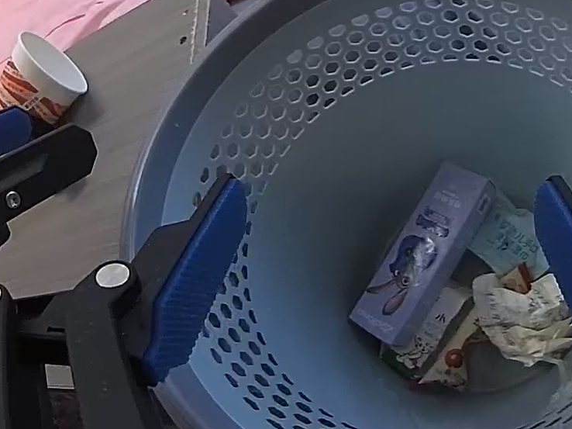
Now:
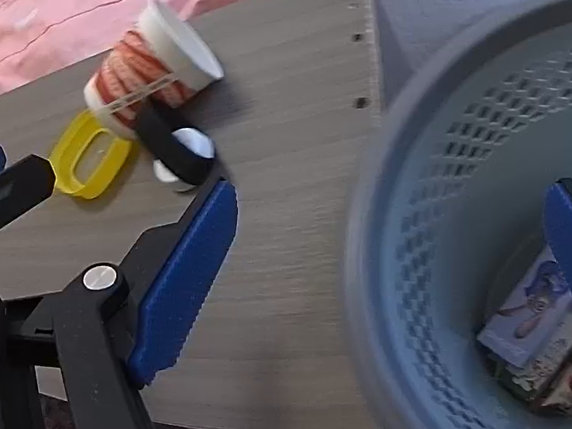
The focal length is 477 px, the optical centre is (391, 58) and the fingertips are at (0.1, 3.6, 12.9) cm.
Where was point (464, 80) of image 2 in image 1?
[244, 58]
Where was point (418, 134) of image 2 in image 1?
[194, 116]
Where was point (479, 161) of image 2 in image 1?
[290, 140]
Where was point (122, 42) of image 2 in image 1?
[2, 72]
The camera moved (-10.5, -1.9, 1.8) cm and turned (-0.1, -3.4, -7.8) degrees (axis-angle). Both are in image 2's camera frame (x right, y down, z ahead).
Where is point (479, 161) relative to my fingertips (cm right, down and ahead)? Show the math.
Match in image 1: (290, 140)
Lens distortion: small
Without the rotation = (290, 140) rotated by (0.1, 3.4, 7.8) degrees = (309, 126)
Shift in x = 309 - 479 = -170 px
Pixels from centre = 309 - 391 = -82 px
Depth = (focal length · move right - pixels from centre · move ahead) / shift = (477 · (-10.5) - (-82) · 1.8) / (-170) = (-5008.5 - (-147.6)) / (-170) = -4860.9 / (-170) = 28.6 cm
Right of the camera ≈ 5.4 cm
Down from the camera ≈ 6.4 cm
From the fingertips = (right, down, depth) - fingertips = (5.4, 6.4, 28.6) - (0.1, 3.6, 12.9) = (5.3, 2.8, 15.7) cm
Would closing now pinch that exact spot? no
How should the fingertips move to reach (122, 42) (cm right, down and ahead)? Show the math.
Match in image 1: (2, 72)
Lens distortion: too large to triangulate
Estimated depth ≈ 27.9 cm
Right of the camera ≈ -17.8 cm
Down from the camera ≈ -1.1 cm
From the fingertips = (right, down, depth) - fingertips = (-17.8, -1.1, 27.9) - (0.1, 3.6, 12.9) = (-17.9, -4.7, 15.0) cm
Would closing now pinch that exact spot? no
